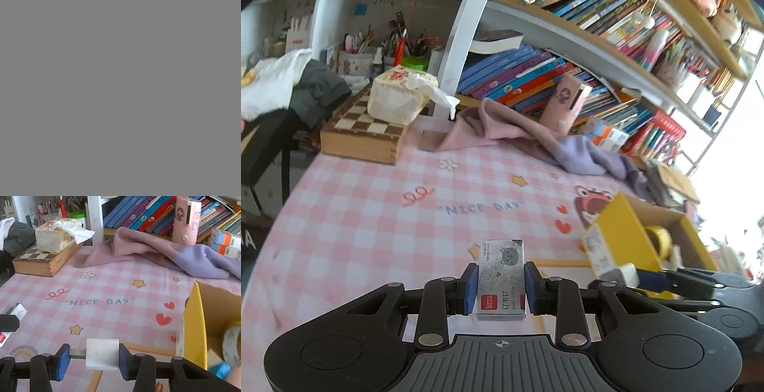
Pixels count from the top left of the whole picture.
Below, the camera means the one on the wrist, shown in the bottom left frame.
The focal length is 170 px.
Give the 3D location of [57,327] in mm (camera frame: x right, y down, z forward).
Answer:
(-125, 67, 324)

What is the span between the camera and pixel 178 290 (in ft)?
1.402

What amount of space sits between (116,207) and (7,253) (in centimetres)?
45.2

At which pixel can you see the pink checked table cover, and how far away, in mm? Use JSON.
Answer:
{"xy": [109, 291], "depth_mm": 412}

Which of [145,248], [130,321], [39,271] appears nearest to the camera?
[130,321]

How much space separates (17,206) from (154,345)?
31.91 inches

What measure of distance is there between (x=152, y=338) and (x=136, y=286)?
0.158 metres

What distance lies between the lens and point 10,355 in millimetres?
263

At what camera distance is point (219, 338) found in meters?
0.311

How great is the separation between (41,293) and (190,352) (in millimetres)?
365

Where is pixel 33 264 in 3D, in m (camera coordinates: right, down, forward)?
(-0.246, -0.089, 0.443)

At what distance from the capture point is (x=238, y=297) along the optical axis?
243mm

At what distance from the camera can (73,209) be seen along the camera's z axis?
0.693 meters

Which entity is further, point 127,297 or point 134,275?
point 134,275

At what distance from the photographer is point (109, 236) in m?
0.599

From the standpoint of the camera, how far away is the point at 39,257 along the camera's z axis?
0.451 meters

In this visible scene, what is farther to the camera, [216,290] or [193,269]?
[193,269]

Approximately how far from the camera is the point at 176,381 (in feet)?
0.225
